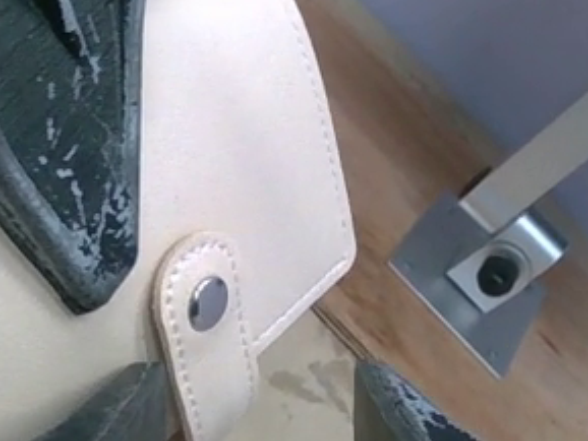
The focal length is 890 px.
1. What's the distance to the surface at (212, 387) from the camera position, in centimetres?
15.3
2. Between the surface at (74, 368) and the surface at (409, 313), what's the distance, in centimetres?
40.6
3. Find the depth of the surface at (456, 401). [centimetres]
50.7
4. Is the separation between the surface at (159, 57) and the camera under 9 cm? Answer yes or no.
No
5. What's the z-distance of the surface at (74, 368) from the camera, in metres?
0.131
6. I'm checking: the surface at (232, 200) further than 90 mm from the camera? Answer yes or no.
Yes
